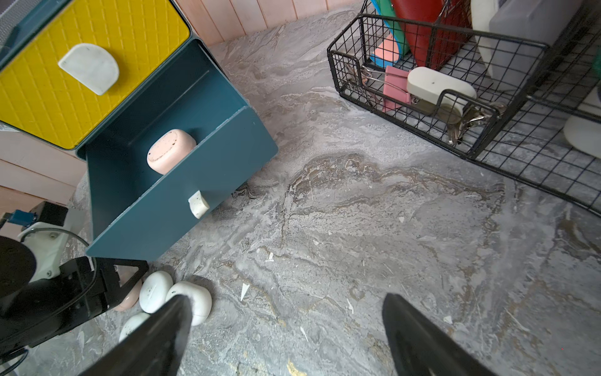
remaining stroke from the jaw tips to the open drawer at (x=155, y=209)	9.5 centimeters
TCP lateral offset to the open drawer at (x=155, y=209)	left 12.0 centimeters
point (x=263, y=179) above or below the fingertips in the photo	above
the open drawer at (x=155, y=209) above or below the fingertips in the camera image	above
